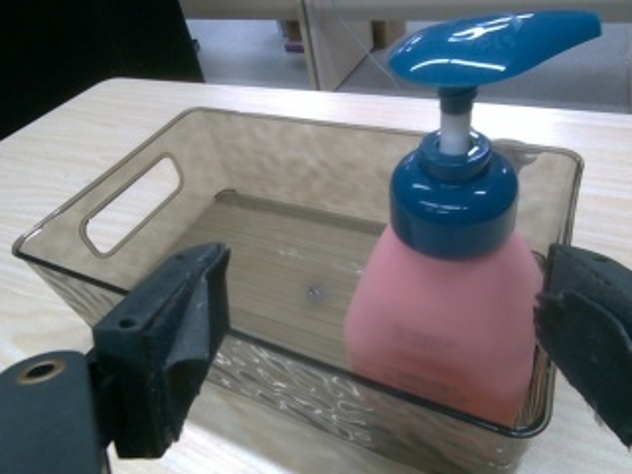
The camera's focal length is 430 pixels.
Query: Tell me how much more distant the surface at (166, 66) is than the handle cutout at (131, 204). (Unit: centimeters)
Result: 107.3
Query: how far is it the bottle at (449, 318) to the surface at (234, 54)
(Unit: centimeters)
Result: 266.7
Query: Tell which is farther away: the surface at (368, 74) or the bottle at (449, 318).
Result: surface at (368, 74)
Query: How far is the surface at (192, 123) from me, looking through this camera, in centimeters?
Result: 32.1
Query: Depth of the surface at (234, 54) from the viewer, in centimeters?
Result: 251.3
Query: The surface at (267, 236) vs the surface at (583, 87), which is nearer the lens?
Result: surface at (267, 236)
